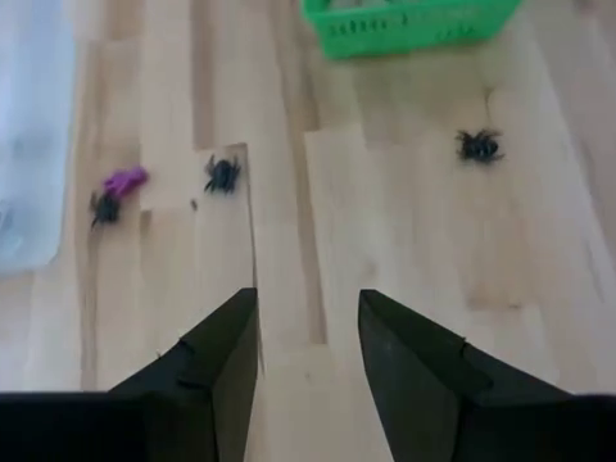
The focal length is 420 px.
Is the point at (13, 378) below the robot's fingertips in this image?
yes
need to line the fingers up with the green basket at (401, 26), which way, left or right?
right
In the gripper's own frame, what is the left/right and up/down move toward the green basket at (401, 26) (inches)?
right 3.1 in and up 3.7 in
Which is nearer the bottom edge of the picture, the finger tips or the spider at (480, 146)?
the finger tips
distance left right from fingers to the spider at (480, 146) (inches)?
right 5.2 in
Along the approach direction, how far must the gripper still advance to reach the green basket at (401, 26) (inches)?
approx. 8.8 in
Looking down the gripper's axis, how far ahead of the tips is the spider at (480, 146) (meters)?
approx. 0.189 m
